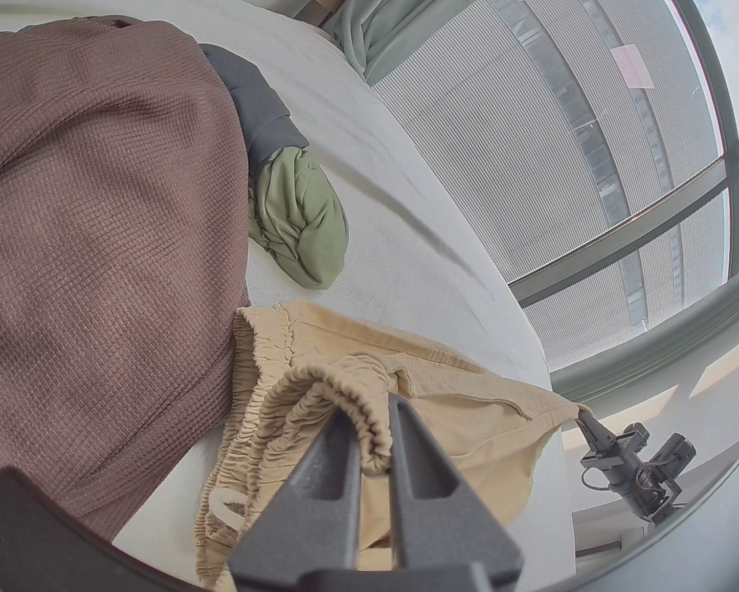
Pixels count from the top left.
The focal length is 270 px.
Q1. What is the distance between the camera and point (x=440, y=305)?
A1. I'd estimate 43.1 cm.

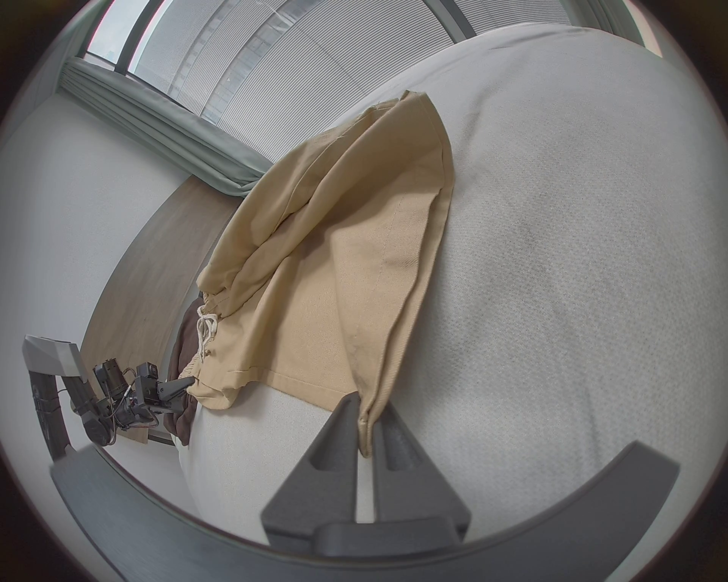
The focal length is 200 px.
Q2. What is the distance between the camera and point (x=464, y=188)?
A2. I'd estimate 9.3 cm.

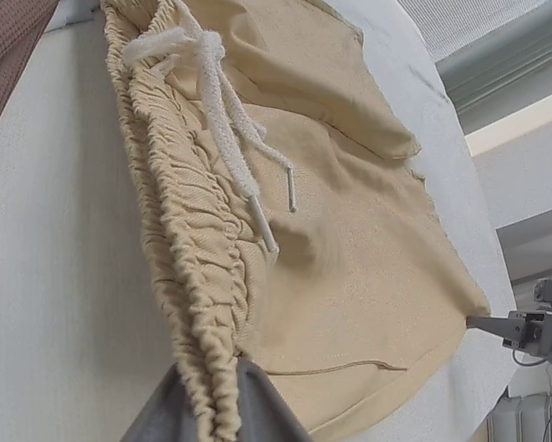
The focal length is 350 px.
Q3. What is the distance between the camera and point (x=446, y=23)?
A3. I'd estimate 151.1 cm.

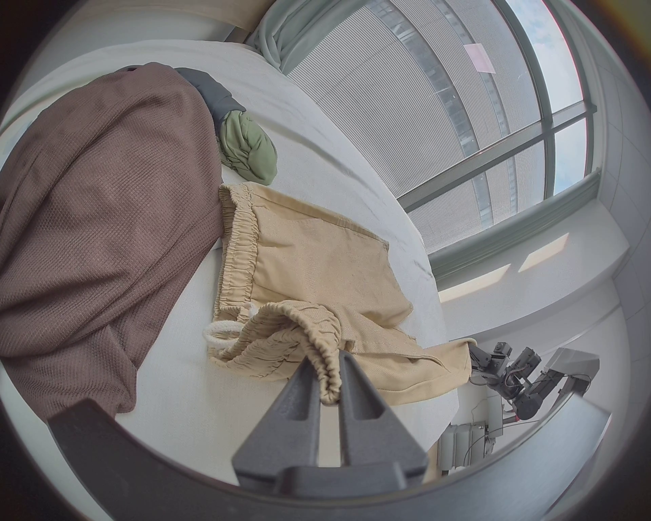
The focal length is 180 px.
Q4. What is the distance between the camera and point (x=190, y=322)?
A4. I'd estimate 12.5 cm.

